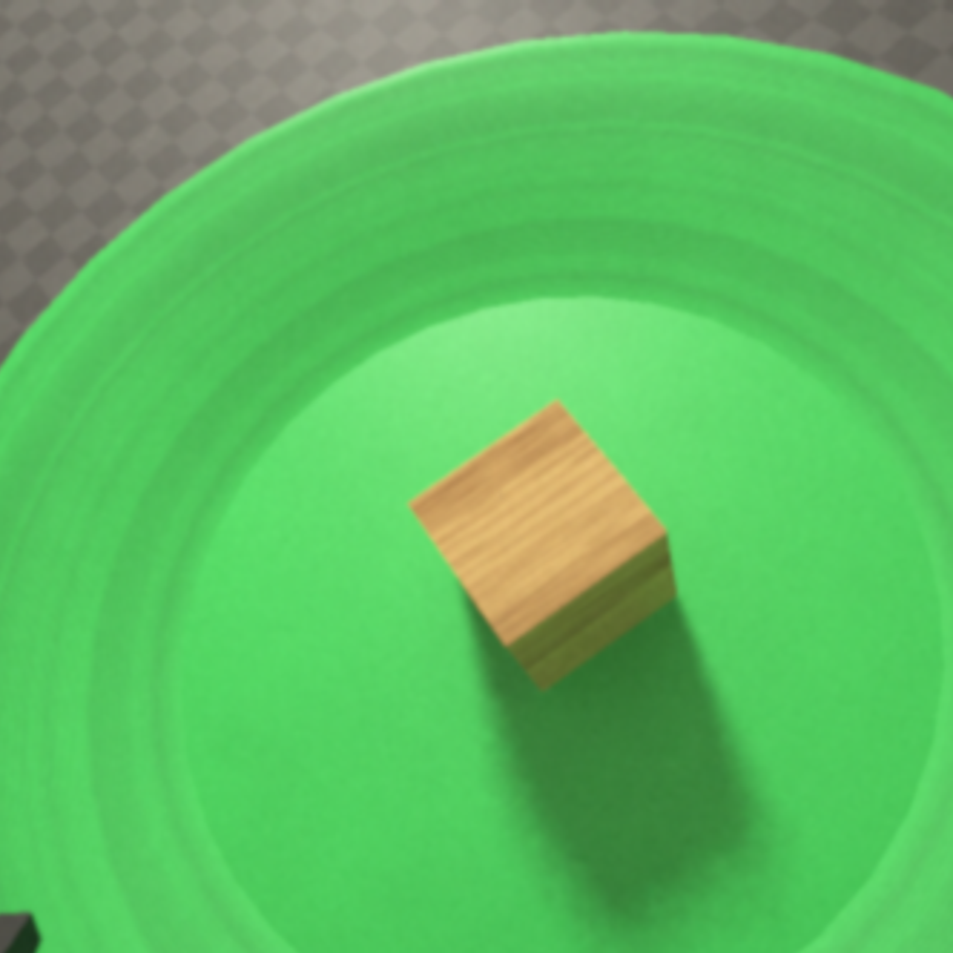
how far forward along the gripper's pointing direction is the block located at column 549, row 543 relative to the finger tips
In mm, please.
74 mm
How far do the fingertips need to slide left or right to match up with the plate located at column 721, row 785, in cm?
right 3 cm
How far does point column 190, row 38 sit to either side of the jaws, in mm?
left 96 mm
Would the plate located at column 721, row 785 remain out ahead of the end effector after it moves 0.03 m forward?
yes
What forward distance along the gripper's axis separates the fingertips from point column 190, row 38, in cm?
25 cm
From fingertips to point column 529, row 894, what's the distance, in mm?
79 mm
